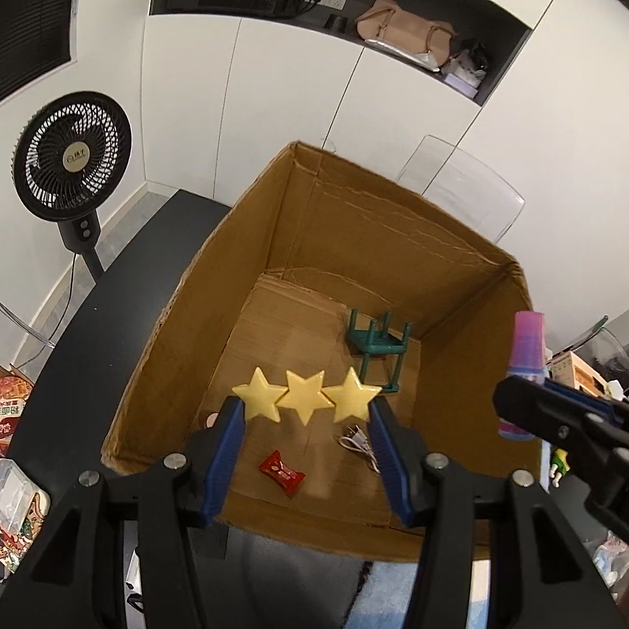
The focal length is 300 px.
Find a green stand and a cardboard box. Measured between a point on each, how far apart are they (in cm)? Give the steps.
Green stand: at (371, 342), depth ≈ 34.5 cm
Cardboard box: at (324, 238), depth ≈ 34.3 cm
Difference across the image ≈ 13.3 cm
Depth difference = 34.5 − 34.3 = 0.2 cm
Straight-line distance = √(difference across the image² + depth difference²) = √(13.3² + 0.2²) = 13.3 cm
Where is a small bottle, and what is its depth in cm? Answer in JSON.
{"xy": [526, 362], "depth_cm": 10.1}
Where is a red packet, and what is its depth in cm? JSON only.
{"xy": [272, 464], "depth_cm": 29.3}
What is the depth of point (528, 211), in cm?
89.0
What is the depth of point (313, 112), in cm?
86.6
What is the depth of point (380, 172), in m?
1.002
